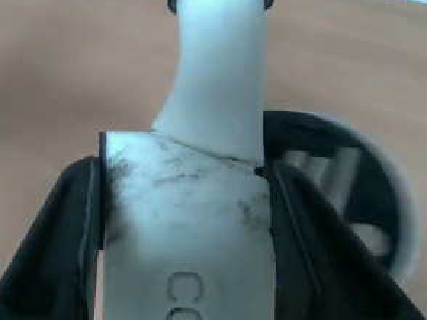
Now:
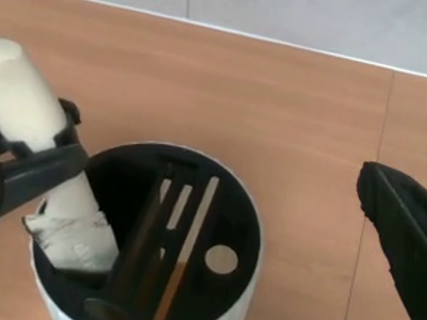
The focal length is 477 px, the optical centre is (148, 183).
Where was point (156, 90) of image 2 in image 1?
[268, 51]
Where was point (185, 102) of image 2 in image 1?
[300, 65]
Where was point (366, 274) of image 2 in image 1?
out of view
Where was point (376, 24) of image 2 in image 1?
out of view
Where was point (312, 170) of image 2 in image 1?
out of view
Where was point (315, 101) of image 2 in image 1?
out of view
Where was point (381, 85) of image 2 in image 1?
out of view
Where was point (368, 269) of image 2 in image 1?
out of view
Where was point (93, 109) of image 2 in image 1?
hidden
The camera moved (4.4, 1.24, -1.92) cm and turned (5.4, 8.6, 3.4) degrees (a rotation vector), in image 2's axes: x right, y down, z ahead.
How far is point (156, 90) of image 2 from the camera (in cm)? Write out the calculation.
Match in image 1: (268, 51)
Lens distortion: small
Without the rotation = (268, 51) rotated by (-5.4, -8.6, -3.4) degrees = (186, 96)
Parallax in x = 186 - 156 = 30 px
Pixels from centre = 186 - 148 = 38 px
Depth = (focal length * move right - pixels from centre * move ahead) / parallax = (477 * 4.4 - 38 * (-1.92)) / 30 = (2098.8 - (-72.96)) / 30 = 2171.76 / 30 = 72.4 cm
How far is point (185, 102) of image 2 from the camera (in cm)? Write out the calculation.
Match in image 1: (300, 65)
Lens distortion: small
Without the rotation = (300, 65) rotated by (-5.4, -8.6, -3.4) degrees = (217, 109)
Parallax in x = 217 - 185 = 32 px
Pixels from centre = 217 - 148 = 69 px
Depth = (focal length * move right - pixels from centre * move ahead) / parallax = (477 * 4.4 - 69 * (-1.92)) / 32 = (2098.8 - (-132.48)) / 32 = 2231.28 / 32 = 69.7 cm
